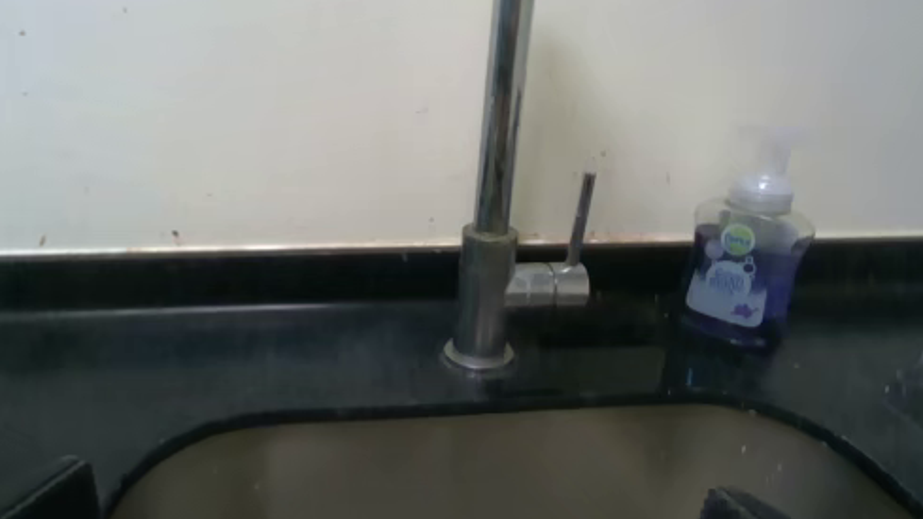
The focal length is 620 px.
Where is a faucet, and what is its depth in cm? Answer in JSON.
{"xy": [501, 284], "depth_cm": 40.8}
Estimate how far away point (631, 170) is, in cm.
50.3
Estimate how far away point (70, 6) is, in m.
0.400
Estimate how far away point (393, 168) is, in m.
0.474
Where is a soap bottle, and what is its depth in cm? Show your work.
Position in the image: (752, 234)
Opposite edges: (720, 338), (782, 130)
Apparent size = √((782 − 720)² + (338 − 130)²) = 217 px
Physical size ≈ 16.0 cm
Distance = focal length × physical size ÷ apparent size = 620 × 16.0 ÷ 217 = 45.7 cm
